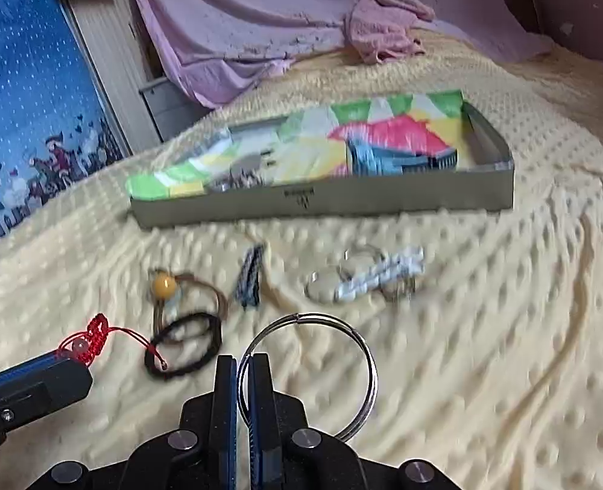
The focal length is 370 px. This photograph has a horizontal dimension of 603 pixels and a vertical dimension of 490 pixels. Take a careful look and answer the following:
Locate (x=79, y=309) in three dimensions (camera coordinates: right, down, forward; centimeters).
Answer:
(-16.8, 4.8, 24.3)

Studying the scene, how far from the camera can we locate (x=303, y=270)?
23.6 centimetres

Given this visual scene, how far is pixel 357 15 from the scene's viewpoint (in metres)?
1.199

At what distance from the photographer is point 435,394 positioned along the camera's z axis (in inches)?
5.48

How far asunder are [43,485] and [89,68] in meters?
1.485

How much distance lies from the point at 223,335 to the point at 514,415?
0.523ft

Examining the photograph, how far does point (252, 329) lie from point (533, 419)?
0.155 m

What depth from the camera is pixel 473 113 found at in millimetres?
385

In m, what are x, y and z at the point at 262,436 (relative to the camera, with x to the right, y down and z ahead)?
(-0.008, 0.045, 0.078)

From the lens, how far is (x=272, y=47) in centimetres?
132.3

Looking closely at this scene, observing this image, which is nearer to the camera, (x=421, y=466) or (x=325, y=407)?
(x=421, y=466)

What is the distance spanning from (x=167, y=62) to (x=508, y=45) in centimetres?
142.4

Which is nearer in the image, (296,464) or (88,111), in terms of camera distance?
(296,464)

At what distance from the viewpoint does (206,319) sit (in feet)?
0.720

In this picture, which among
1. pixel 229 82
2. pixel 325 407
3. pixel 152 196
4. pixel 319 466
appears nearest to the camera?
pixel 319 466

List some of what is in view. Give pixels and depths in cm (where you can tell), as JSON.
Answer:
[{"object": "dark hair clip", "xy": [251, 275], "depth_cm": 24.1}, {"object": "thin metal bangle", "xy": [365, 374]}, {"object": "amber-bead cord", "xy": [169, 287]}, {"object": "clear ring", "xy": [377, 275]}]

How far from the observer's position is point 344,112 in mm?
472

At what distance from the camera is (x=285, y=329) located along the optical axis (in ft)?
0.645
